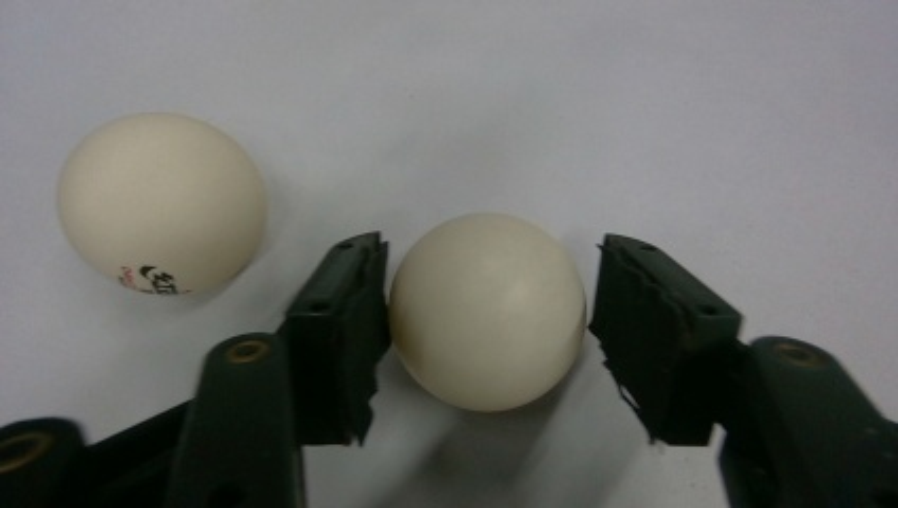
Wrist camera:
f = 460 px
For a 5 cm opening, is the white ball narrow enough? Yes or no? Yes.
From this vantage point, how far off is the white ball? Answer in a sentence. That's 7.6 cm.
